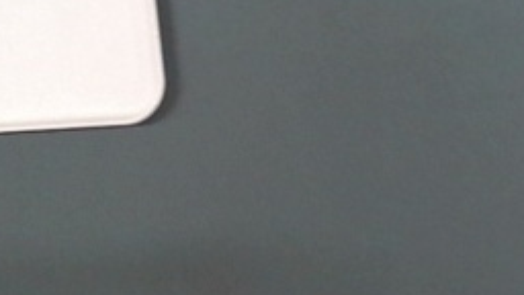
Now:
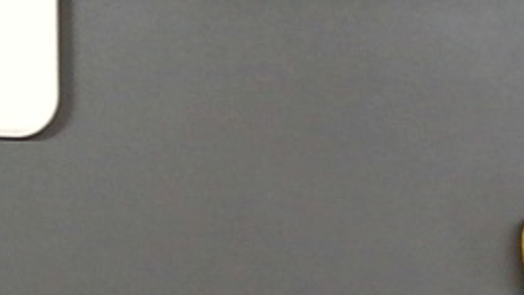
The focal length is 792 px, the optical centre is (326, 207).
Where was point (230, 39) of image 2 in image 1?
[338, 2]
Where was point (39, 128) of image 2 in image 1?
[148, 111]
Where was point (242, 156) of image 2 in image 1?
[361, 123]
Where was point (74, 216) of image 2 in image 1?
[192, 198]
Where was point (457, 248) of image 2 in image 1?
out of view
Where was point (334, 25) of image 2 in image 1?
out of view
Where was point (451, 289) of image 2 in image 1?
out of view
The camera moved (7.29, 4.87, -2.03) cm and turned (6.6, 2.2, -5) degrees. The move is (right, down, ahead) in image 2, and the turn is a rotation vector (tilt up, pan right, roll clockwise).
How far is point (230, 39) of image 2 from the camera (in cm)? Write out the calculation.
Same point in image 1: (338, 2)
Lens distortion: small
Corrected for the turn = (338, 2) rotated by (-6.6, -2.2, 5) degrees = (321, 97)
Parallax in x = 321 - 230 = 91 px
Pixels from centre = 321 - 326 = -5 px
Depth = (focal length * move right - pixels from centre * move ahead) / parallax = (792 * 7.29 - (-5) * (-2.03)) / 91 = (5773.68 - 10.15) / 91 = 5763.53 / 91 = 63.3 cm
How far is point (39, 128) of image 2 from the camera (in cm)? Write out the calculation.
Same point in image 1: (148, 111)
Lens distortion: small
Corrected for the turn = (148, 111) rotated by (-6.6, -2.2, 5) degrees = (123, 186)
Parallax in x = 123 - 39 = 84 px
Pixels from centre = 123 - 326 = -203 px
Depth = (focal length * move right - pixels from centre * move ahead) / parallax = (792 * 7.29 - (-203) * (-2.03)) / 84 = (5773.68 - 412.09) / 84 = 5361.59 / 84 = 63.8 cm
